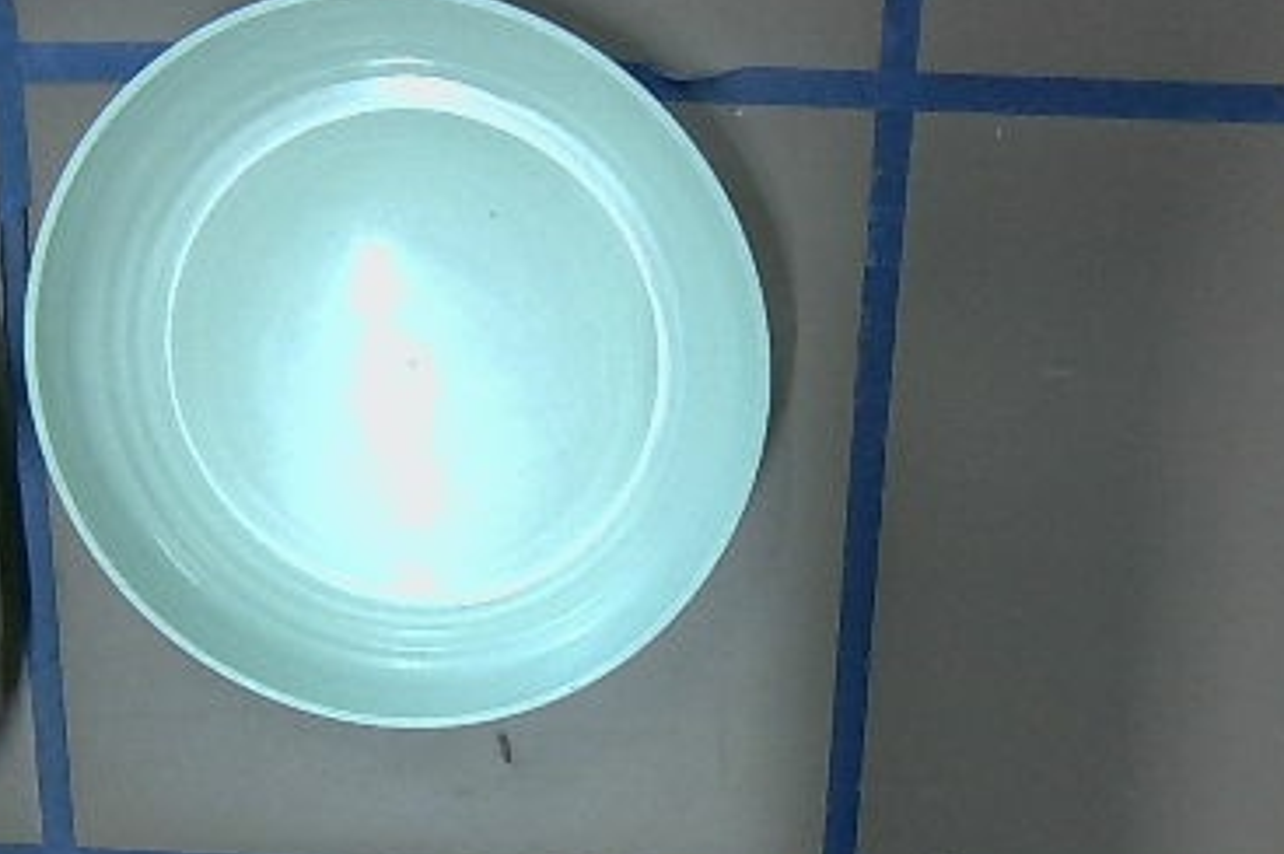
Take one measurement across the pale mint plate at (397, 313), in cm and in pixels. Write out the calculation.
Real span: about 19.6 cm
Edge pixels: (26, 353), (767, 353)
Span in the image = 767 - 26 = 741 px
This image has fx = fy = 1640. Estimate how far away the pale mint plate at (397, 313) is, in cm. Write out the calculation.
Depth = focal length * real span / span in the image = 1640 * 19.6 / 741 = 43.4 cm
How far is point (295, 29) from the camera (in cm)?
41.1
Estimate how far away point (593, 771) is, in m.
0.492
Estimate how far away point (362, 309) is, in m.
0.446
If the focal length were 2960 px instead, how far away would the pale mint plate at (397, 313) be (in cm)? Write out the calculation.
Depth = focal length * real span / span in the image = 2960 * 19.6 / 741 = 78.3 cm
